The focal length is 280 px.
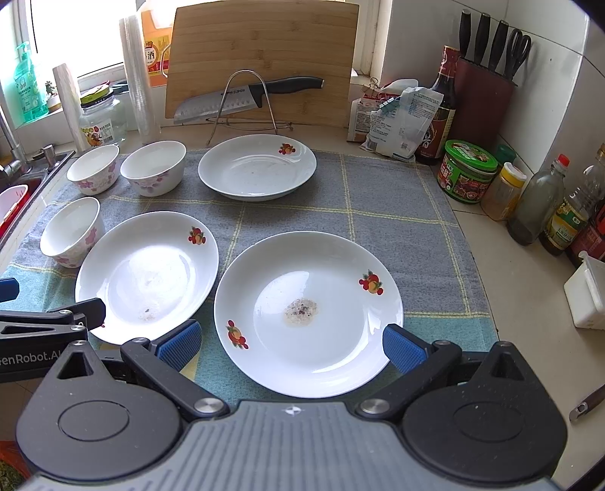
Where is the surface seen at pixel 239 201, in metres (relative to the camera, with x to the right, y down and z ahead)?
(-0.078, -0.083, 0.393)

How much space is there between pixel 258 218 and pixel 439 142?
371 millimetres

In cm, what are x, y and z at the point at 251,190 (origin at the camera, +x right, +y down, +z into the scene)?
(-6.2, -10.2, 40.2)

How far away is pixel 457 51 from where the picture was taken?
31.7 centimetres

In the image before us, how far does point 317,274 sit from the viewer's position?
1.027 ft

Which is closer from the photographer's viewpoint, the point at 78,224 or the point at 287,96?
the point at 78,224

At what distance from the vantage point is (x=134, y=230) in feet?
1.06

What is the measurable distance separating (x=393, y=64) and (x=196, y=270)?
1.739 feet

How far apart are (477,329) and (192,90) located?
0.60 m

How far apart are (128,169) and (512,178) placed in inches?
24.53

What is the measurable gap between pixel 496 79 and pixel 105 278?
0.69m

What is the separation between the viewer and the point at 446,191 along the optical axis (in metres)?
0.43

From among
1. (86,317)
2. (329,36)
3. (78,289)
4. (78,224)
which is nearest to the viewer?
(86,317)

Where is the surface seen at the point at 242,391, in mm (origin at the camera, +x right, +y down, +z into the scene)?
(-47, 120, 235)

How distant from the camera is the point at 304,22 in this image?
14.19 inches

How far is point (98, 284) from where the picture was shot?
27.9 cm

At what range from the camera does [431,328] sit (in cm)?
27.8

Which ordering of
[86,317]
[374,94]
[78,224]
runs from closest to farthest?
[86,317]
[78,224]
[374,94]

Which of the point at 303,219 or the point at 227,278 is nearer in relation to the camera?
the point at 227,278

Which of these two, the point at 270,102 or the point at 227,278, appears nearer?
the point at 227,278

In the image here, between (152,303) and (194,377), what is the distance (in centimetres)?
9.9

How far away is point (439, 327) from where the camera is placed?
10.97 inches

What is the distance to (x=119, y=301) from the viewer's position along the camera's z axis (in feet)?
0.91
